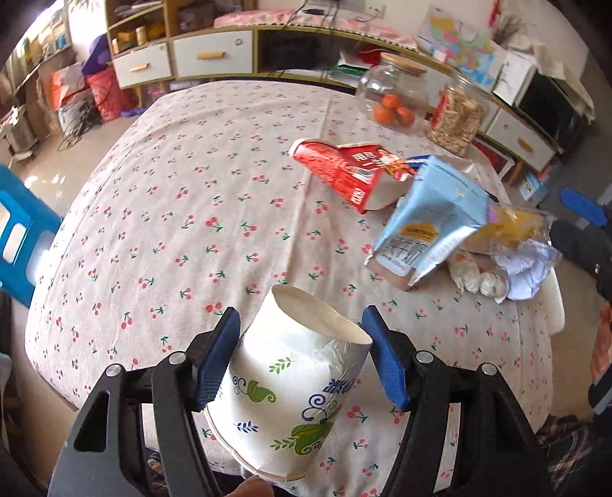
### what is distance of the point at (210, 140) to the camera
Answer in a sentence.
It's 28.8 cm away.

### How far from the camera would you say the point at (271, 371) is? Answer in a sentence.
Its depth is about 7.9 cm.

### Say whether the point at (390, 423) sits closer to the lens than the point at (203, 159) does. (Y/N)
Y

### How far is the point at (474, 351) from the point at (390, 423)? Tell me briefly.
About 11.6 cm apart.

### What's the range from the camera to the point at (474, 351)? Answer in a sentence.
That's 17.8 cm.

